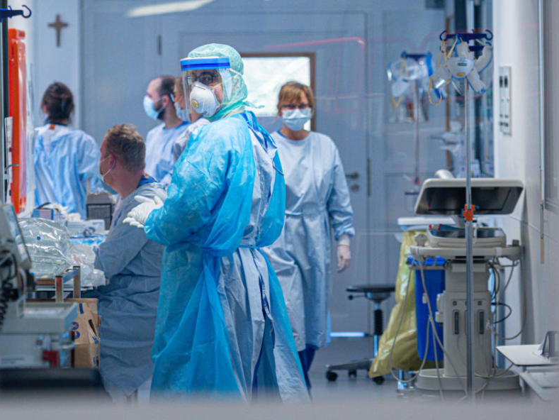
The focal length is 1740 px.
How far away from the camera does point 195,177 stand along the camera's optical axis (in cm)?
524

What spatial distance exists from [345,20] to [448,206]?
413 centimetres

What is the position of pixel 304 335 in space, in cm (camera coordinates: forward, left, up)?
(832, -12, -60)

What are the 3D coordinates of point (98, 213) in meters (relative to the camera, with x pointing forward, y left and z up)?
(8.90, 0.93, -0.02)

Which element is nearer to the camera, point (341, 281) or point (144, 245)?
point (144, 245)

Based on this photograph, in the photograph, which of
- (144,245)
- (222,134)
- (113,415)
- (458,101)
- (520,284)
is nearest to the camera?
(113,415)

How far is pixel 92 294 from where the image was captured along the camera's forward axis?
22.3 ft

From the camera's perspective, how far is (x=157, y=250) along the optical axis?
6.72 m

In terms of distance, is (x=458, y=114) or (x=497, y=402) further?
(x=458, y=114)

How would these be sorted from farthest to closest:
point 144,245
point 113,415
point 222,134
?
point 144,245 → point 222,134 → point 113,415

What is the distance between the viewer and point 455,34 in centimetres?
676

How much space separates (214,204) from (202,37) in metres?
6.20

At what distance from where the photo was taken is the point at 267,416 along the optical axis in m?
3.64

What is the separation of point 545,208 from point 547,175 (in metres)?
0.14

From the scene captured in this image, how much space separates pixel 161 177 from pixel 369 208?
217cm

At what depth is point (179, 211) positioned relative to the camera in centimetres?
522

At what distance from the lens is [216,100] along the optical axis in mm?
5724

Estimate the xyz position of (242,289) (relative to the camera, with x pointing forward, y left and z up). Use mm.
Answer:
(5552, 117, -252)

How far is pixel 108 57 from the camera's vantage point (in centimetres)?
1144

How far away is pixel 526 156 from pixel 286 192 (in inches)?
56.6

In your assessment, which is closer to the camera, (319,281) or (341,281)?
(319,281)

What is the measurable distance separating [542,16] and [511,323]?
2.09 metres

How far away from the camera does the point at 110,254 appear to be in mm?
6603
